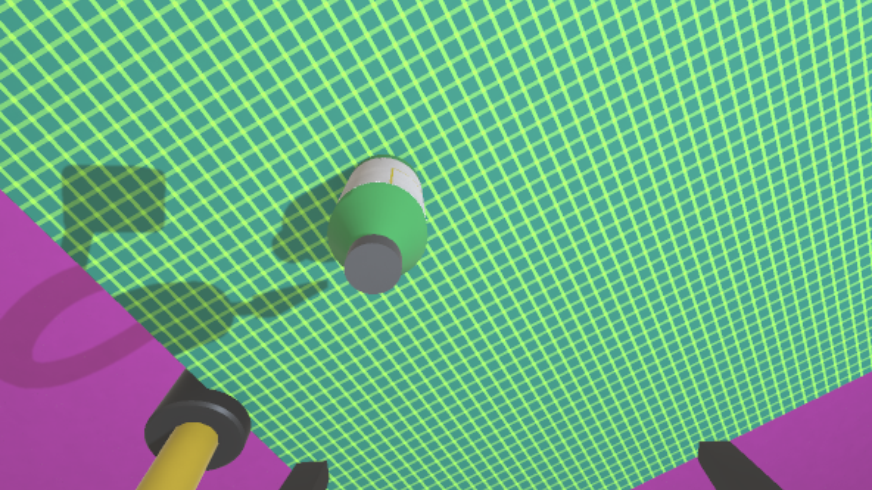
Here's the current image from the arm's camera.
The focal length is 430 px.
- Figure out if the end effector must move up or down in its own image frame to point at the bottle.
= up
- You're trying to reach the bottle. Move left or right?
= left
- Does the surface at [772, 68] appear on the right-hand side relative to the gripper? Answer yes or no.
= Yes
